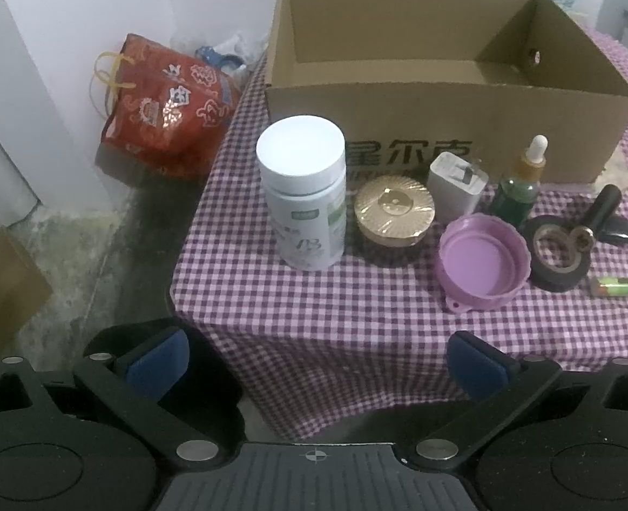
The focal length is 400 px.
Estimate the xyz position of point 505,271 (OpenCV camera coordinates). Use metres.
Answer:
(0.124, 0.012, 0.242)

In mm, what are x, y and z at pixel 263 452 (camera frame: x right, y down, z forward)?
(-8, 33, 62)

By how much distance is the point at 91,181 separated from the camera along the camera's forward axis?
83.8 cm

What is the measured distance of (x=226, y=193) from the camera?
307 mm

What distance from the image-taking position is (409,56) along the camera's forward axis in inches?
16.59

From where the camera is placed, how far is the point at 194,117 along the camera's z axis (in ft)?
2.494

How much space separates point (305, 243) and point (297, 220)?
0.022 meters

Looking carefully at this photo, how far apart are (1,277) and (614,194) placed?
1.121m

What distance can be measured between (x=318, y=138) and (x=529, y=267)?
0.153 m

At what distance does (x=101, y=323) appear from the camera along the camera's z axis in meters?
0.796

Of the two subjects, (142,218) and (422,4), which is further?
(142,218)

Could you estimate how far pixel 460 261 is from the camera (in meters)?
0.243

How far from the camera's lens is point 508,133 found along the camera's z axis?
0.850ft

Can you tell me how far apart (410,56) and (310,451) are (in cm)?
46.0

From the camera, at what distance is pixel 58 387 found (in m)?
0.075

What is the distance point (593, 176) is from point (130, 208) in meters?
0.976

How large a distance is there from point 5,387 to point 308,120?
0.196 metres

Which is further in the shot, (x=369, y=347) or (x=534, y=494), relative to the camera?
(x=369, y=347)

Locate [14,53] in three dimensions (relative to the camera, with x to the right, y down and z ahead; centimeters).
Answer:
(-56.2, -36.6, 52.6)

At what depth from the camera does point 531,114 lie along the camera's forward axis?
0.243 meters

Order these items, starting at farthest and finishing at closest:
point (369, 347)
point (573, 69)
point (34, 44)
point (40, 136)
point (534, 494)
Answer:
point (40, 136) > point (34, 44) > point (573, 69) > point (369, 347) > point (534, 494)

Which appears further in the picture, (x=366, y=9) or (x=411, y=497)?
(x=366, y=9)

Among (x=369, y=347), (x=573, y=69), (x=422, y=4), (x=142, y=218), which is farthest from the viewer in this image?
(x=142, y=218)
